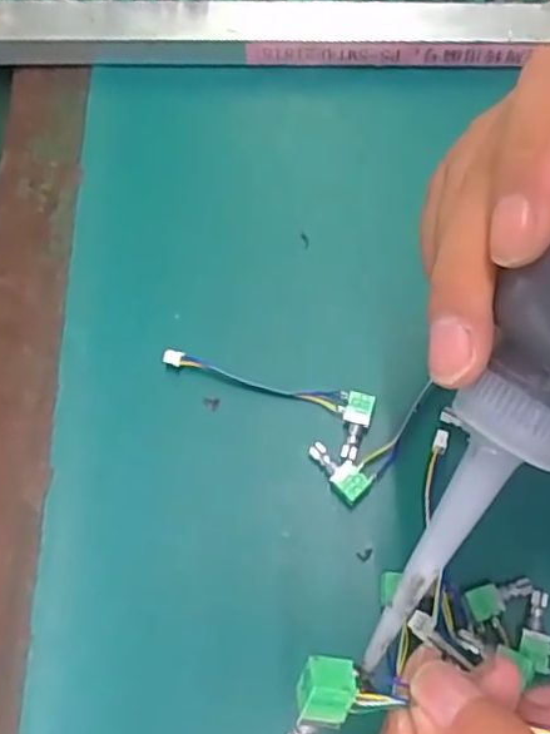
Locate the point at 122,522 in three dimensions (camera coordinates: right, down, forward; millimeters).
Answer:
(-60, 61, 323)

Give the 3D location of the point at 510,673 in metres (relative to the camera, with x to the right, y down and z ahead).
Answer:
(0.064, 0.081, 0.209)

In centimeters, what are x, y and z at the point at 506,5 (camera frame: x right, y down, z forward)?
(13.1, -20.4, 39.7)

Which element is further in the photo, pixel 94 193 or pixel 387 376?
pixel 94 193

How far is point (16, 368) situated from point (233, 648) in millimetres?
153

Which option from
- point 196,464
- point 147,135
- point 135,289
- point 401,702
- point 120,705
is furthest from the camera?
point 147,135

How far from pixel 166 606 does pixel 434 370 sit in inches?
7.24

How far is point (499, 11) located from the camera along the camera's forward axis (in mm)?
398

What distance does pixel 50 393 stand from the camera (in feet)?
1.136

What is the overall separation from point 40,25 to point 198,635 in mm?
321

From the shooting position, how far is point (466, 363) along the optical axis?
0.168 meters

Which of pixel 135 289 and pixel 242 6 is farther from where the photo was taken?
pixel 242 6

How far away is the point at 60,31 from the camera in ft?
1.330

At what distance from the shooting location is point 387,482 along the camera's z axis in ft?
1.045

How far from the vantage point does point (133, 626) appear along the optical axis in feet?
1.015

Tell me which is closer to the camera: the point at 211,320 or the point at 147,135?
the point at 211,320

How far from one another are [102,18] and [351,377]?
245mm

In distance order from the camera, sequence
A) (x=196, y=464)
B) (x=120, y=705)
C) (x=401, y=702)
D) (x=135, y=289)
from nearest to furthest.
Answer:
1. (x=401, y=702)
2. (x=120, y=705)
3. (x=196, y=464)
4. (x=135, y=289)

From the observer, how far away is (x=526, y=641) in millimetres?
287

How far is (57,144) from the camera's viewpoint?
40.1cm

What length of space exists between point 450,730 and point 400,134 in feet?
1.000

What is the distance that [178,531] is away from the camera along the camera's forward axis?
32.1 centimetres

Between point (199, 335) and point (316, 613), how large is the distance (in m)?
0.129
